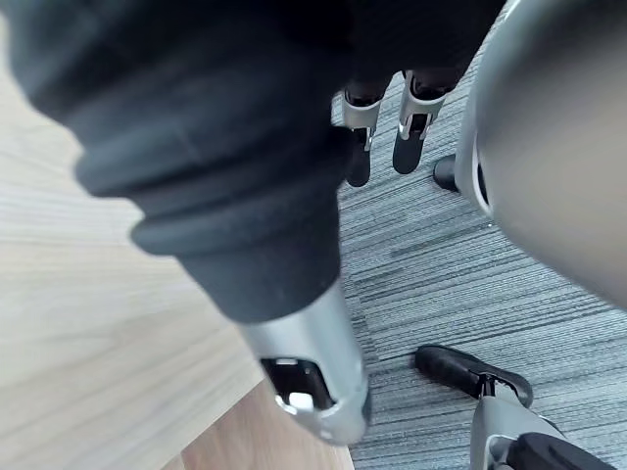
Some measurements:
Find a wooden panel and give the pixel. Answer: (78, 295)
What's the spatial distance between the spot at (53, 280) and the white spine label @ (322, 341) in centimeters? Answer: Not found
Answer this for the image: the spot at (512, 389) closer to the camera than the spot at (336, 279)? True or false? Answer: False
